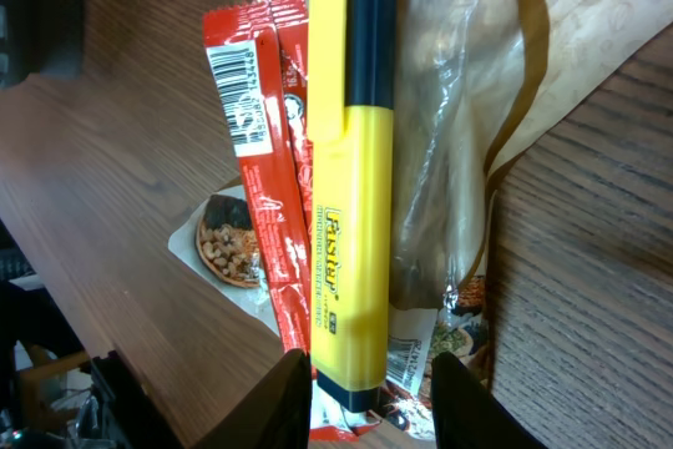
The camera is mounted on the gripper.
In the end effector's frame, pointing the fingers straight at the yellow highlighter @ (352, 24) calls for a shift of 6 mm to the left and 74 mm up.
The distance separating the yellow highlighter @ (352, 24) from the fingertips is 82 mm.
